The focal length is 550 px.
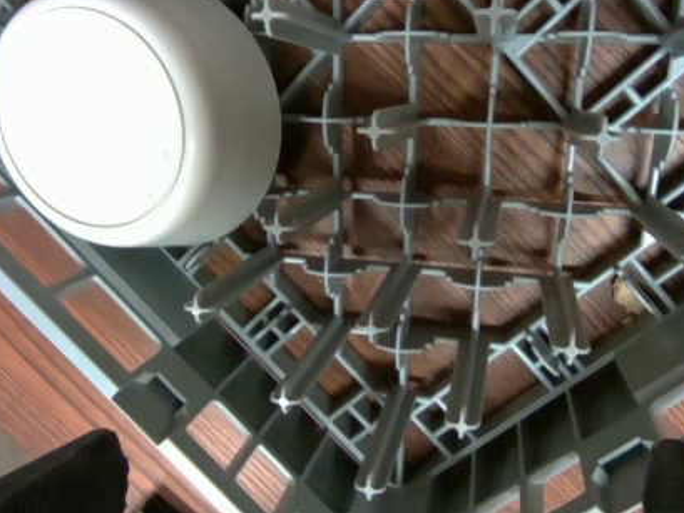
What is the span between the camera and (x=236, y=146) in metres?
0.22

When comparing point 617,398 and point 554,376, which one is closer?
point 617,398

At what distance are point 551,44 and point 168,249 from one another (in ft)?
0.74

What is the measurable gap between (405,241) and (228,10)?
129 millimetres

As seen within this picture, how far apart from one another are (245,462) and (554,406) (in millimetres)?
155

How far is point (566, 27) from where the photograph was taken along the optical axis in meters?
0.23

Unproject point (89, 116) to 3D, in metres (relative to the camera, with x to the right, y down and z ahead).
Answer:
(-0.093, -0.052, 0.211)

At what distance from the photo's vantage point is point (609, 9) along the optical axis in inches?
8.77

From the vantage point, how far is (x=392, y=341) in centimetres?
28.1

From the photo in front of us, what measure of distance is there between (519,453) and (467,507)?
3.7cm

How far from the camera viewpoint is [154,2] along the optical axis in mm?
206

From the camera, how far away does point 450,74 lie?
253 millimetres

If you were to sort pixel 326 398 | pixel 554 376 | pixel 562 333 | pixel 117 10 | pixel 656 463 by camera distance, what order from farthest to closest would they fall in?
pixel 326 398 → pixel 554 376 → pixel 562 333 → pixel 117 10 → pixel 656 463

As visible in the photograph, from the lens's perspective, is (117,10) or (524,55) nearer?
(117,10)

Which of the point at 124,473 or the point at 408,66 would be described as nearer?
the point at 124,473

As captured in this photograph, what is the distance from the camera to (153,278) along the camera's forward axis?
29.7cm

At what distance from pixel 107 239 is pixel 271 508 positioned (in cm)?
14.4

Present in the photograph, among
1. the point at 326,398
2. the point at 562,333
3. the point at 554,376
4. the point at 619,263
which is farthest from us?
the point at 326,398

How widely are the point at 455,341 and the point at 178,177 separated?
15.7cm

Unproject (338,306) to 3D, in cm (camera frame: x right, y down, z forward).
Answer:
(-0.1, 2.7, 29.3)

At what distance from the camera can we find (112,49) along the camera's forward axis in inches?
7.92

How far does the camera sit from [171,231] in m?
0.22

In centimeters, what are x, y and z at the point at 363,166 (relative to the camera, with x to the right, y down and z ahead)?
(1.1, -4.5, 27.6)
